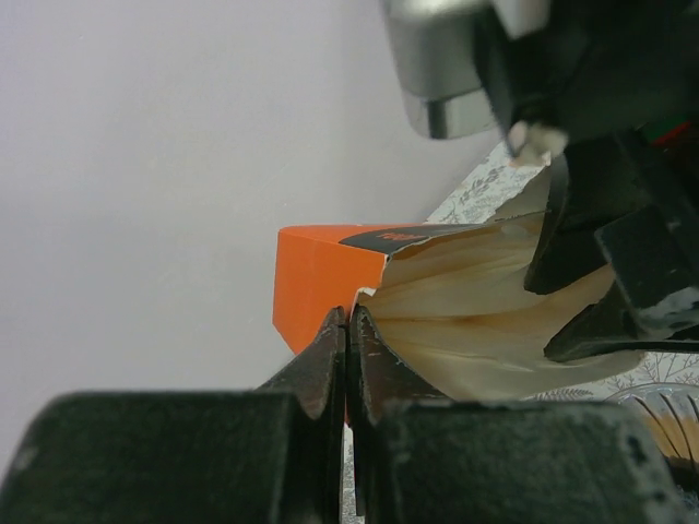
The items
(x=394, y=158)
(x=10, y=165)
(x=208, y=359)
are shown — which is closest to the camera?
(x=10, y=165)

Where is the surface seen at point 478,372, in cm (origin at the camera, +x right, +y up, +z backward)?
(4.9, -4.3, -16.9)

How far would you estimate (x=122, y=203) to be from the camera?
1.523 ft

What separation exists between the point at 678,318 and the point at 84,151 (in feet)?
1.64

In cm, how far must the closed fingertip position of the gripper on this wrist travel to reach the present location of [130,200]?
41.2

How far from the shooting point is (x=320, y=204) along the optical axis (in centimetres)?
61.8

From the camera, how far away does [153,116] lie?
45.8 cm

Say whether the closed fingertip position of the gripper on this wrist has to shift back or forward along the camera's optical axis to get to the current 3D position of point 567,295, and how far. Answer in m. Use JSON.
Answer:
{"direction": "forward", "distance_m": 0.045}

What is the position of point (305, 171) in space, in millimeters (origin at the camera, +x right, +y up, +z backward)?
(-70, 125, -588)

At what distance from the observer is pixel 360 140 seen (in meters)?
0.63

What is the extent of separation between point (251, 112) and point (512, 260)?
1.423 feet

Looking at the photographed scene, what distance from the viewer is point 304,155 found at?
58.0 centimetres

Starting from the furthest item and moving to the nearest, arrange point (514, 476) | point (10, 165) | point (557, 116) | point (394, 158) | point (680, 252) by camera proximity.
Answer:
point (394, 158) > point (10, 165) > point (680, 252) > point (557, 116) > point (514, 476)

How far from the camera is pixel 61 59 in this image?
39.9cm

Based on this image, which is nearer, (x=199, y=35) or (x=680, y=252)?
(x=680, y=252)

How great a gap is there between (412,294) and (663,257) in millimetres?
94

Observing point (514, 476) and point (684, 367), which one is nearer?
point (514, 476)

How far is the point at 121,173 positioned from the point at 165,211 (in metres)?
0.06

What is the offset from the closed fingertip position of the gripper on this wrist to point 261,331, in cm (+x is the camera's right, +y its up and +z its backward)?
(-13.4, -7.9, -46.8)

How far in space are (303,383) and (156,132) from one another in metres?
0.47

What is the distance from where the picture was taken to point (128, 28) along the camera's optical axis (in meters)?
0.42

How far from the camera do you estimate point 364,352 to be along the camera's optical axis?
0.10 metres

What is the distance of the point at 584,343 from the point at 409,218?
1.944ft

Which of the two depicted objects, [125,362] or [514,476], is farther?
[125,362]

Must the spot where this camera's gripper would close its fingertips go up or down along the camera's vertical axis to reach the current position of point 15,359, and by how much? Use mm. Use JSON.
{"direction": "down", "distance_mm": 82}

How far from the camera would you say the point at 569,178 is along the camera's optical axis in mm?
129

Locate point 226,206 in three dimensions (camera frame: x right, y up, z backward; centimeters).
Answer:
(-16.2, 7.1, -53.6)
